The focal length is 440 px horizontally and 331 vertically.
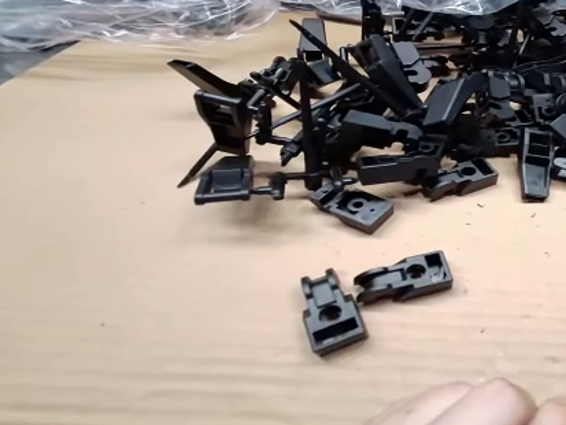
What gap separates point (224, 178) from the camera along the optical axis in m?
0.23

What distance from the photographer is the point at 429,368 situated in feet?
0.60

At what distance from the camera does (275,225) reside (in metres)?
0.25

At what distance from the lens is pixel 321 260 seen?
0.750 ft

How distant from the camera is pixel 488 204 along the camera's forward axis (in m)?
0.22

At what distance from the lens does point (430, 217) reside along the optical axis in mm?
225

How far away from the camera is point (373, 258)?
22.0cm

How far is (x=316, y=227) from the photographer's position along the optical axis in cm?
24.1

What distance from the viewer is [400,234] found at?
22.4cm
